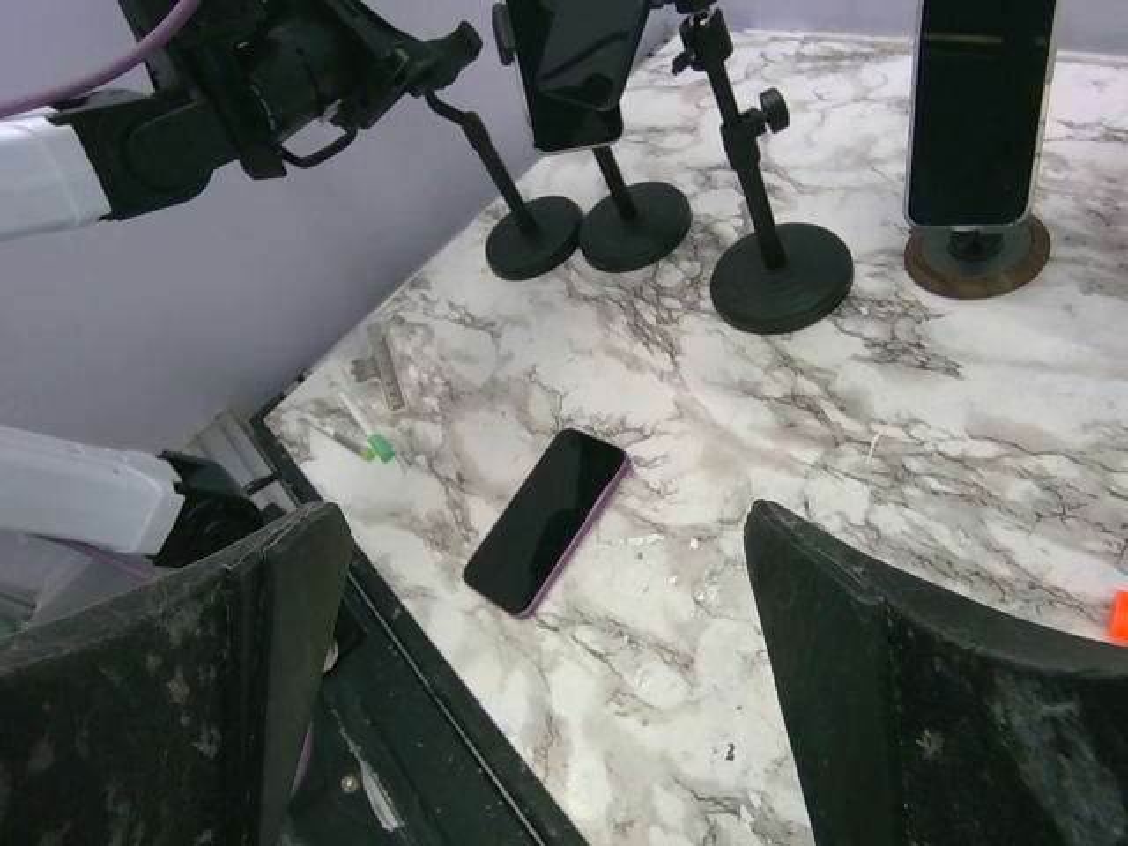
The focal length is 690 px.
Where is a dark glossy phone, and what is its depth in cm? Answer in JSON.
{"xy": [593, 36], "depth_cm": 39.6}
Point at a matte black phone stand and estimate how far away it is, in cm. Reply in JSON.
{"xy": [637, 224], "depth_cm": 65.8}
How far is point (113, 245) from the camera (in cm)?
64.5
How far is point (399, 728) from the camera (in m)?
0.480
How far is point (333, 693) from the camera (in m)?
0.515
